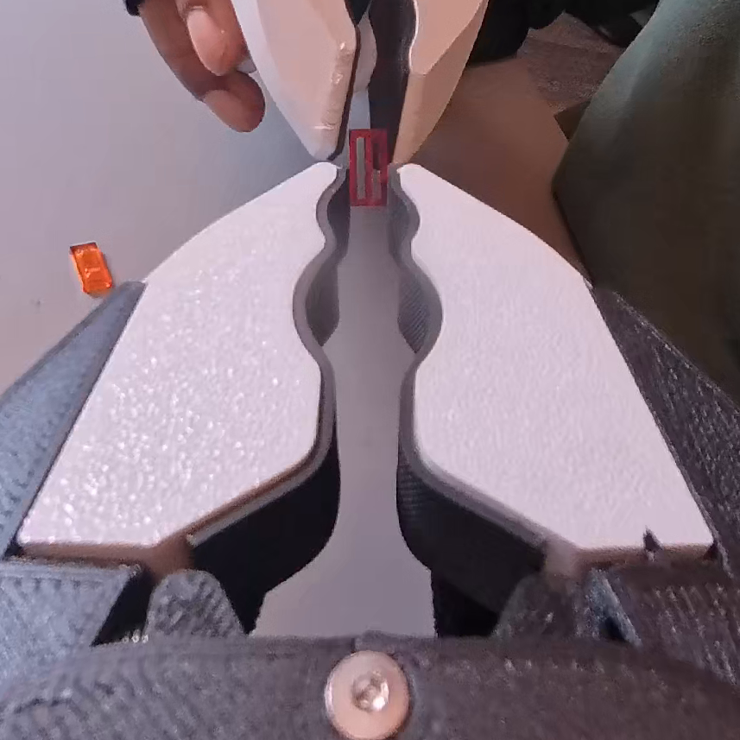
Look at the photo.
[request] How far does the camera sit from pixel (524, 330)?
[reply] 0.089 m
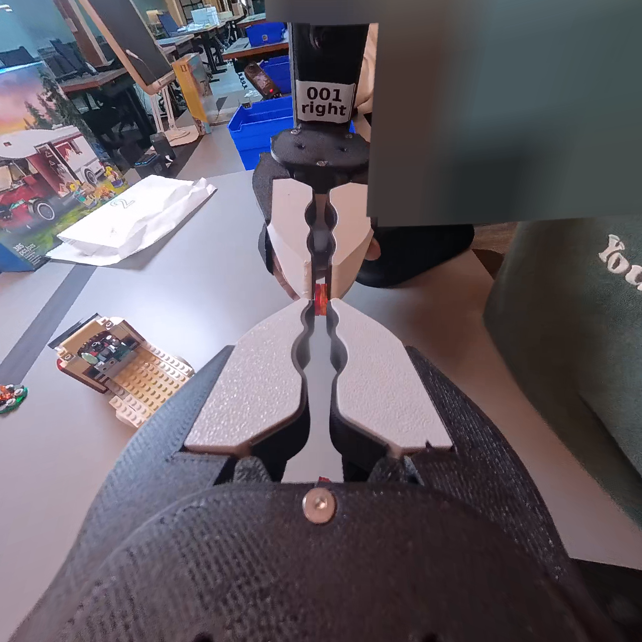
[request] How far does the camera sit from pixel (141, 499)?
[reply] 0.054 m
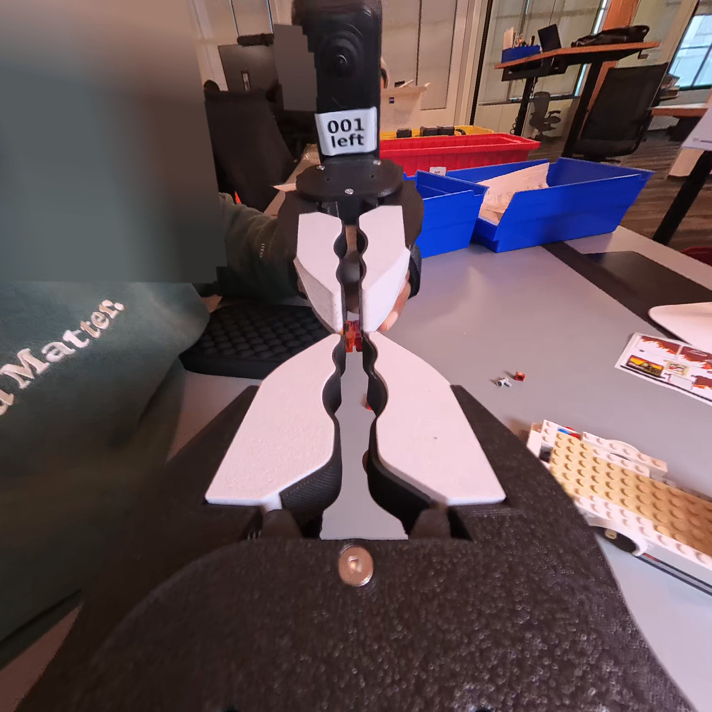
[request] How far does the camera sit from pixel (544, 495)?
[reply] 0.064 m
